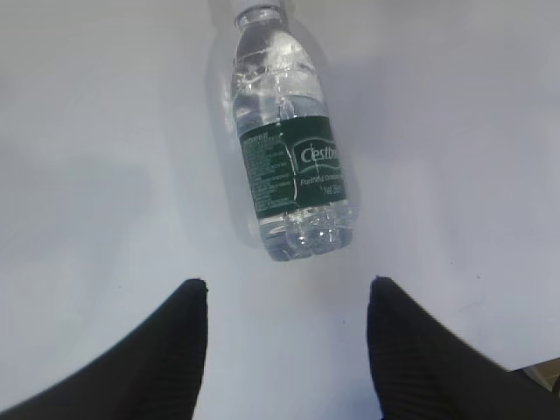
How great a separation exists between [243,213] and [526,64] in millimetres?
237

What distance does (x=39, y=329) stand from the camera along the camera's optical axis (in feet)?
0.950

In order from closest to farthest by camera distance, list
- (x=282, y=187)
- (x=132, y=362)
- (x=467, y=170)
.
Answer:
(x=132, y=362), (x=282, y=187), (x=467, y=170)

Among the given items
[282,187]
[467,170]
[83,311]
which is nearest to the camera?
[282,187]

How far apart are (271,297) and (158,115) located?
15.0cm

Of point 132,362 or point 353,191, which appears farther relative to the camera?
point 353,191

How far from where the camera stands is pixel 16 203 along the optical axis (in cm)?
29.3

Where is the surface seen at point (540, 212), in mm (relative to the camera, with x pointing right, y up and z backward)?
(190, -12, -318)

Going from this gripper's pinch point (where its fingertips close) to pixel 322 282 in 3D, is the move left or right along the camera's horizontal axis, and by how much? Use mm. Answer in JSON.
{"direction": "right", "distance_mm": 28}

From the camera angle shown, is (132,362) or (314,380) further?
(314,380)

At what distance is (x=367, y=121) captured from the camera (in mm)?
313

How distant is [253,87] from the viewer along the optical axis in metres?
0.260

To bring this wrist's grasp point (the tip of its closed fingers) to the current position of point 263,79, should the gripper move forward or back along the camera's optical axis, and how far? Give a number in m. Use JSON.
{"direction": "forward", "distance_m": 0.137}

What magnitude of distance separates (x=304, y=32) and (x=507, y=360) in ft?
0.907

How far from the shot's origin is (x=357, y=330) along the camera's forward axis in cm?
30.4

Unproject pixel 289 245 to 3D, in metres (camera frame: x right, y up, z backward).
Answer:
(0.005, -0.029, -0.254)

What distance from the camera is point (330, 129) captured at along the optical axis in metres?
0.268

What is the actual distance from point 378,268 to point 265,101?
0.469 ft

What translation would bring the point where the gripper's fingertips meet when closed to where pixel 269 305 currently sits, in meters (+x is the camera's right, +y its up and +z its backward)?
(-0.010, -0.045, -0.180)

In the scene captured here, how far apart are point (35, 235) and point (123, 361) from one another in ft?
0.836

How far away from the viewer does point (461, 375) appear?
74 millimetres

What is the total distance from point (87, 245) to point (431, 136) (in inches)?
10.03

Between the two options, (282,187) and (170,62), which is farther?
(170,62)

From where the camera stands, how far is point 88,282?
0.962ft

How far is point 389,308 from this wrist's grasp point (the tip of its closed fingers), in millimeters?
32

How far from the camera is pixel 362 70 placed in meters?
0.314

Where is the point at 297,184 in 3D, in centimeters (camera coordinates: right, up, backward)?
(1.0, 0.7, -24.9)
